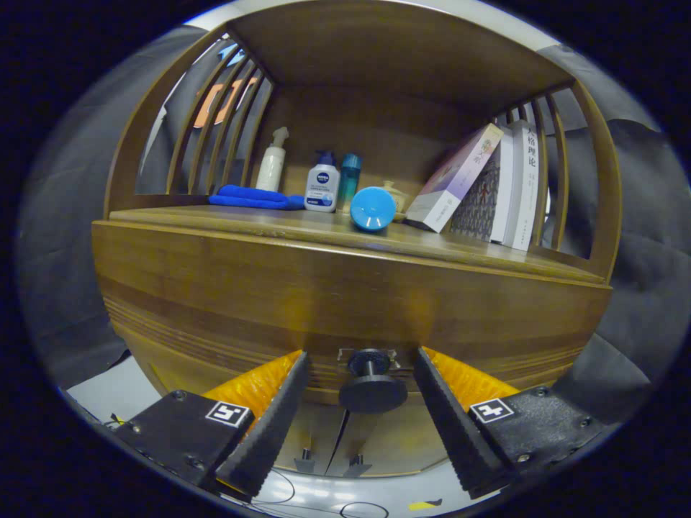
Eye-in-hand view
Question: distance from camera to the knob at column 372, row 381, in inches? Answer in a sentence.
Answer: The knob at column 372, row 381 has a depth from the camera of 3.5 inches.

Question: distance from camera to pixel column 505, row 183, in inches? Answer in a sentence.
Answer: Pixel column 505, row 183 has a depth from the camera of 11.3 inches.

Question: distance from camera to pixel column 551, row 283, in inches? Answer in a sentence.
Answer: Pixel column 551, row 283 has a depth from the camera of 4.6 inches.

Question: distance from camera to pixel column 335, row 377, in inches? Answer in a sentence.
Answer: Pixel column 335, row 377 has a depth from the camera of 5.5 inches.

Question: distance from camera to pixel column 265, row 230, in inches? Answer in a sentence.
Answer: Pixel column 265, row 230 has a depth from the camera of 4.7 inches.

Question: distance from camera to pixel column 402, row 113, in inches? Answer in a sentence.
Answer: Pixel column 402, row 113 has a depth from the camera of 15.8 inches.

